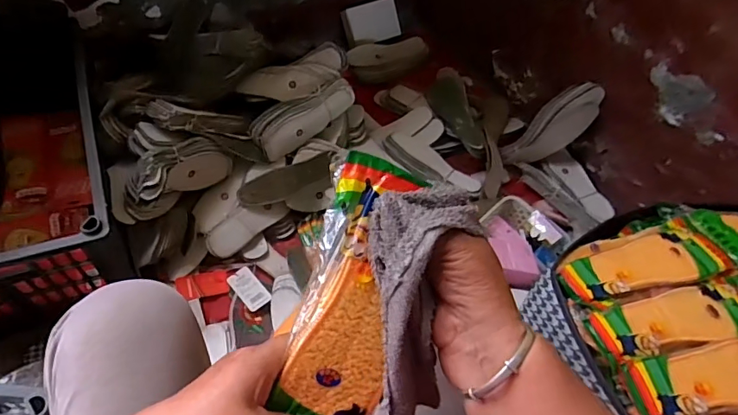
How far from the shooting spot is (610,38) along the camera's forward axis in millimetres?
1028

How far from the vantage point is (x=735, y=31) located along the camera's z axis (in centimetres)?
85.9

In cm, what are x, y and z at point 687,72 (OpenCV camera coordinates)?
(57.8, -24.6, 94.0)

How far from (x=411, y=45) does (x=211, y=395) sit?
124.1cm

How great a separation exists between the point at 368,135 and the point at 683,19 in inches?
24.19

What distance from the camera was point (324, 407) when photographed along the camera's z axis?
31.0 cm

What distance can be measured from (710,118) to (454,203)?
0.83m

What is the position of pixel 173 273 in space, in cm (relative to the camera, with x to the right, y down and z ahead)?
(-36.1, 12.2, 85.4)

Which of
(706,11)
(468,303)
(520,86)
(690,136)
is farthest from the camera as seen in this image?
(520,86)

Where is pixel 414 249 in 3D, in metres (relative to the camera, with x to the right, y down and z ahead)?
(0.027, 0.026, 0.299)

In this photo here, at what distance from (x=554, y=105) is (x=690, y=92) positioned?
0.23 meters

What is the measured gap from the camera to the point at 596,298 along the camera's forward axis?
615mm

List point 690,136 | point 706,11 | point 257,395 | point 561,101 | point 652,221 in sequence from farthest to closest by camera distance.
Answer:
point 561,101, point 690,136, point 706,11, point 652,221, point 257,395

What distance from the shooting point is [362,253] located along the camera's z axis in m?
0.32

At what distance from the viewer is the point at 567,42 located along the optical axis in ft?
3.62

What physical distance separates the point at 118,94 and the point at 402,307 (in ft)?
2.48

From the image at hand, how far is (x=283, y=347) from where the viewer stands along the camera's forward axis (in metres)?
0.30

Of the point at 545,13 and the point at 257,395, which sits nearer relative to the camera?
the point at 257,395

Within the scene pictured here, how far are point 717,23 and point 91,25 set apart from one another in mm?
1142

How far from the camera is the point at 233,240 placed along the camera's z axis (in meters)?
0.90

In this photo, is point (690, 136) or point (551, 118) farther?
point (551, 118)

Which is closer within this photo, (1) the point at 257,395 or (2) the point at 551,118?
(1) the point at 257,395

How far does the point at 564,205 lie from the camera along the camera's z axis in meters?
1.07
